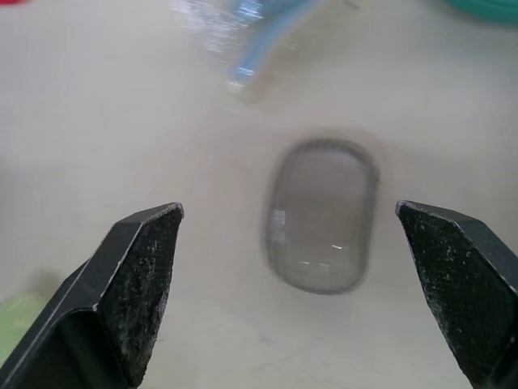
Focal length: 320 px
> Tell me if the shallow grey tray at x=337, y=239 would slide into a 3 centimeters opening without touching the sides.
No.
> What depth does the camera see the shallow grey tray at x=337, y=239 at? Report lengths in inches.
About 5.6 inches.
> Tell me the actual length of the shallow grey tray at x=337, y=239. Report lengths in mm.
Somewhere around 74 millimeters.
